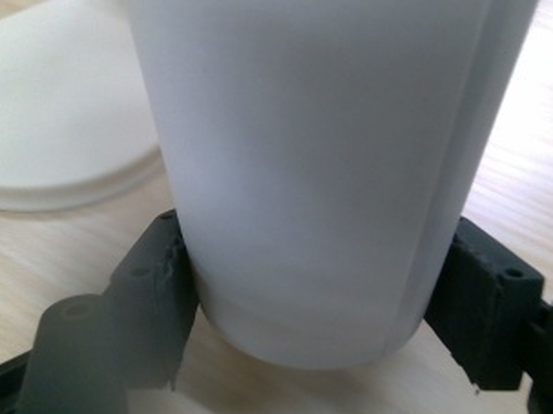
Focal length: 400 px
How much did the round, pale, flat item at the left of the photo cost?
The photo can't show what it cost, so I can't tell.
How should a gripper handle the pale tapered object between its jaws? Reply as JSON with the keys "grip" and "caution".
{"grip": "hold it from opposite sides with even pressure", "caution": "avoid squeezing hard, as its sides could bend or slip"}
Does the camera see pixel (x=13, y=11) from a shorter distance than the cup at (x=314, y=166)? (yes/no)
no
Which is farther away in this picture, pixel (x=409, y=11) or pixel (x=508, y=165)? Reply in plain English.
The more distant is pixel (x=508, y=165).
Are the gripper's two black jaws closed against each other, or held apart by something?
They are held apart, with a pale tapered object between them.
